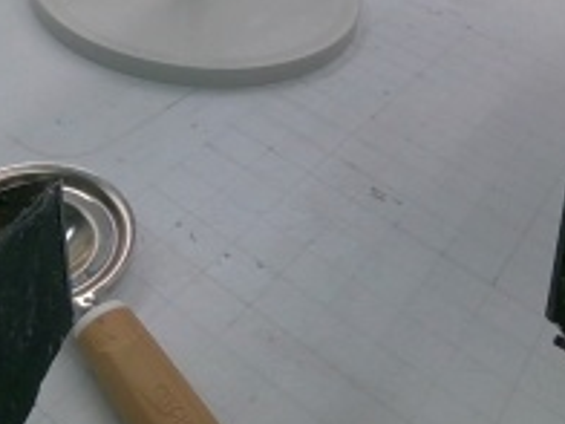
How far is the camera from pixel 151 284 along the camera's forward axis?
242 millimetres

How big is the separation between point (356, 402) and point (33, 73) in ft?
0.744

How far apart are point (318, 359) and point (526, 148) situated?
182 millimetres

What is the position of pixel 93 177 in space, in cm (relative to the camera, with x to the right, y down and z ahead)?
(-7.8, -1.4, 25.5)

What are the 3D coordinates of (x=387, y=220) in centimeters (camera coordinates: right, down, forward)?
(4.7, 0.4, 28.7)

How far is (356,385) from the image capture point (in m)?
0.229

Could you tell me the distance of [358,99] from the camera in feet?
1.134

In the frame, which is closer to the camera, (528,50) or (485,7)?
(528,50)

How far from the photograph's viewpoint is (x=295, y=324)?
0.241m

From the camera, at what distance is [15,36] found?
0.334m

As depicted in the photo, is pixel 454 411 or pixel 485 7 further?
pixel 485 7

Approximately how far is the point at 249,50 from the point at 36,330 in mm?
276

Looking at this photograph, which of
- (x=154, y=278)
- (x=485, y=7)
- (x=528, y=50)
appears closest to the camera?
(x=154, y=278)

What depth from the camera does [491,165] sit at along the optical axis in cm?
32.6

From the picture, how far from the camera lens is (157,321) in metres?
0.231

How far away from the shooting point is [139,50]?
1.070ft

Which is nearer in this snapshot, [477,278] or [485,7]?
[477,278]

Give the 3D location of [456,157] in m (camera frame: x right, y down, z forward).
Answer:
(0.089, -0.028, 0.326)

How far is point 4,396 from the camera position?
0.077 metres

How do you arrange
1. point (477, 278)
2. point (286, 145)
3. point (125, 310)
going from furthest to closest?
point (286, 145), point (477, 278), point (125, 310)

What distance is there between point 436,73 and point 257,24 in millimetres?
111

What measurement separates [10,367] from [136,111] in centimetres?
24.4

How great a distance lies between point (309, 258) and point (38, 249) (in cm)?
18.3
